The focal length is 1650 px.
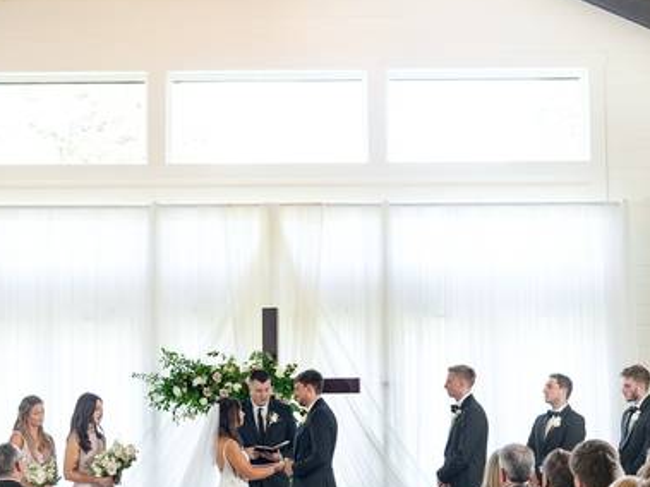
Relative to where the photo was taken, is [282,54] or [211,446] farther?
[282,54]

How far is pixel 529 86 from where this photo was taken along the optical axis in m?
12.1

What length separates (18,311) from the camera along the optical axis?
11.5 metres

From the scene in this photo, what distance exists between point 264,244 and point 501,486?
4.30 m

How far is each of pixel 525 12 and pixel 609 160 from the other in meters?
1.23

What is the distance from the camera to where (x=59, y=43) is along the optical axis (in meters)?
11.9

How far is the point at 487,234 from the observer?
38.4ft

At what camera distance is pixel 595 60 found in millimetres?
11946

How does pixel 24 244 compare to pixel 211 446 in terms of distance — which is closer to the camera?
pixel 211 446

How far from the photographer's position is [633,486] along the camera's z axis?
4633mm

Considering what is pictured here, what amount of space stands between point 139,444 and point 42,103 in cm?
269

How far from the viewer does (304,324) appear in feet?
37.7

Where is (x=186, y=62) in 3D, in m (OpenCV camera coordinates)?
(-1.01, -1.31, 11.90)

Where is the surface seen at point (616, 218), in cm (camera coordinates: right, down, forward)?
(207, -18, 1175)

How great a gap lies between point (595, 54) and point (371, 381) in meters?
2.89

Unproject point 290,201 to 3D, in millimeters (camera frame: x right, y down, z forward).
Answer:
(-246, -301, 11784)

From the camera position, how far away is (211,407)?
9.54 m

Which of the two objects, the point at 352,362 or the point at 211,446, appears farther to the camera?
the point at 352,362

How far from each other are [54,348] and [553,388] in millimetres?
3464

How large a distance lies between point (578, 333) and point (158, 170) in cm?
320

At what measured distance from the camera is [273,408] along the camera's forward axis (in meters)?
9.88
